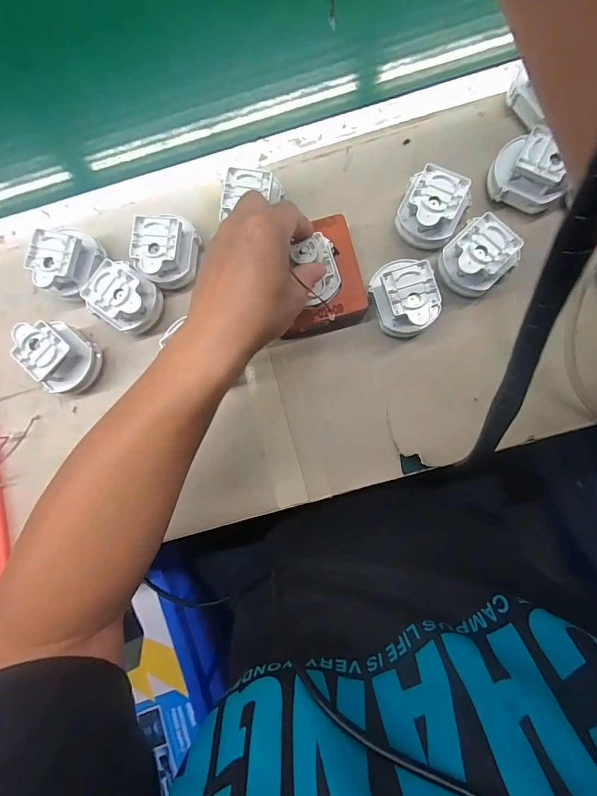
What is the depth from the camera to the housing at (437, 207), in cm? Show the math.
Opposite edges: (450, 171), (416, 248)
True size across the view ≈ 8.3 cm
Size in the image = √((450 - 416)² + (248 - 171)²) = 84 px
Focal length ≈ 390 px
Distance from the camera = focal length · true size / size in the image = 390 · 8.3 / 84 = 38.5 cm
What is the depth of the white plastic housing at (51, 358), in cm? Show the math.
Opposite edges: (10, 355), (103, 355)
True size across the view ≈ 9.2 cm
Size in the image = 103 - 10 = 93 px
Distance from the camera = focal length · true size / size in the image = 390 · 9.2 / 93 = 38.6 cm
